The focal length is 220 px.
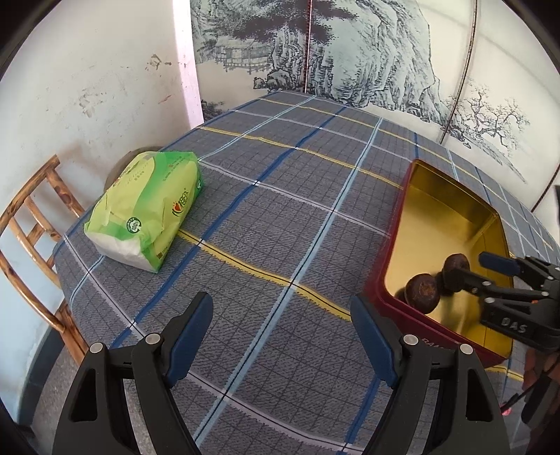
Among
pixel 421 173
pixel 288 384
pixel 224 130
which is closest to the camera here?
pixel 288 384

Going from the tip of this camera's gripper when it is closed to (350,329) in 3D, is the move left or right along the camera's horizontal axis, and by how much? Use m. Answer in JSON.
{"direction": "right", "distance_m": 0.059}

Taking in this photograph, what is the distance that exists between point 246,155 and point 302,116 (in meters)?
0.213

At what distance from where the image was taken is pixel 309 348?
15.3 cm

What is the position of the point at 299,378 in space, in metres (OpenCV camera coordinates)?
(0.014, 0.108, 0.138)

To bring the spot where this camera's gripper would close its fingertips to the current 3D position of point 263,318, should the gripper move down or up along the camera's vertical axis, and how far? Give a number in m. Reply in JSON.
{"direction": "down", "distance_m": 0.032}

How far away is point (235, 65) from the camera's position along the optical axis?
1.984 ft

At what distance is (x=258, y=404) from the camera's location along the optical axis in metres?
0.123

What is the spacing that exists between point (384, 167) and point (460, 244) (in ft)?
0.569

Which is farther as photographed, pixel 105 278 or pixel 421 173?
pixel 421 173

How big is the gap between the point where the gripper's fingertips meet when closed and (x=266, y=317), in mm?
49

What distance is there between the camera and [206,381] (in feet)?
0.429

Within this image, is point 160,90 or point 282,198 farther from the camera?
point 160,90

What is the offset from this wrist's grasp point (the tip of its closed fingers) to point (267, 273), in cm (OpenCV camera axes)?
(-1.2, -0.2, 6.2)

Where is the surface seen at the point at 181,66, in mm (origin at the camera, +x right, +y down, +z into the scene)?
(-441, -755, 654)

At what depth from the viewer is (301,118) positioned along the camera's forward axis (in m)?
0.415

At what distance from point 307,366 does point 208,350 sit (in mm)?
78

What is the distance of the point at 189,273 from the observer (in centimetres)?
18.9

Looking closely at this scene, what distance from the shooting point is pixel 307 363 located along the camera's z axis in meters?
0.146

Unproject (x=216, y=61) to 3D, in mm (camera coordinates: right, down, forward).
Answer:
(-255, -689, 610)

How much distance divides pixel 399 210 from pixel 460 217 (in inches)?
7.36

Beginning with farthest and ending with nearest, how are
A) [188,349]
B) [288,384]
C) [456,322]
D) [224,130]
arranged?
[224,130] > [456,322] > [288,384] > [188,349]

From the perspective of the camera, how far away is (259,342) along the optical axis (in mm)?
154

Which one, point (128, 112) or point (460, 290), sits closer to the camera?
point (460, 290)

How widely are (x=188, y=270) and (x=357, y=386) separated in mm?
182

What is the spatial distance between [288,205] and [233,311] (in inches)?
5.33

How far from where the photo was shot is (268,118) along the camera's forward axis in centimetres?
40.8
